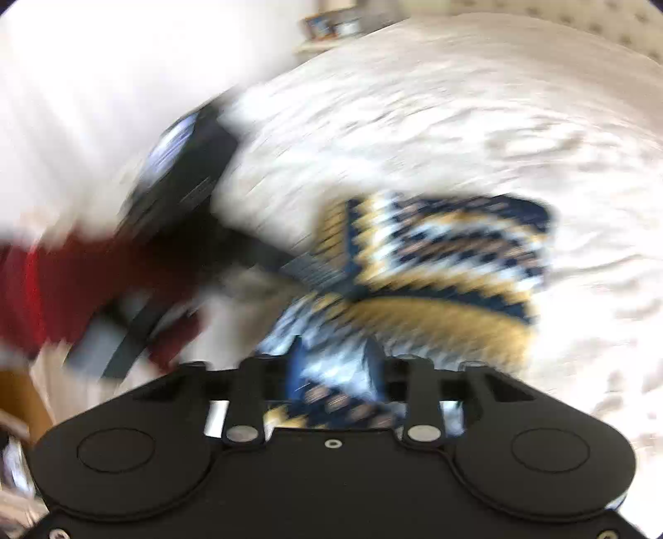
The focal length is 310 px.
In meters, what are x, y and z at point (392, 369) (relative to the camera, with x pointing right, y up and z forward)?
(0.018, -0.031, 0.099)

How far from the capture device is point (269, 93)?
646 millimetres

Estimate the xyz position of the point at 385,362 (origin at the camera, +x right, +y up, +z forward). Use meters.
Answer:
(0.016, -0.030, 0.101)

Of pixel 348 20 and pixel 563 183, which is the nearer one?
pixel 563 183

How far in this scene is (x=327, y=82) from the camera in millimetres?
632

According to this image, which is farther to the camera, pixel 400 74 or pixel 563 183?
pixel 400 74

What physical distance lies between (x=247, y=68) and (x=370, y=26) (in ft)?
2.411

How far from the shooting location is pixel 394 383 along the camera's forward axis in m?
0.096

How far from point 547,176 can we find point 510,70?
0.479 meters

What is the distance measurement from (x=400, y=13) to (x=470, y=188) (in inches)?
62.52

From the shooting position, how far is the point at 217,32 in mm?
1026

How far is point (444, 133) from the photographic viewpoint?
16.30 inches

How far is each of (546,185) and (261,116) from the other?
54.6cm

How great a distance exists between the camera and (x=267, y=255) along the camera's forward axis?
19.6 centimetres

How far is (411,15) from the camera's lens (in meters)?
1.062

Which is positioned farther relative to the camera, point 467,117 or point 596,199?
point 467,117

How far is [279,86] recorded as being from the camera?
0.666 metres

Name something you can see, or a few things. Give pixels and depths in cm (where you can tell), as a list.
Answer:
- embroidered bedspread (456, 103): 46.8 cm
- red sleeve (49, 290)
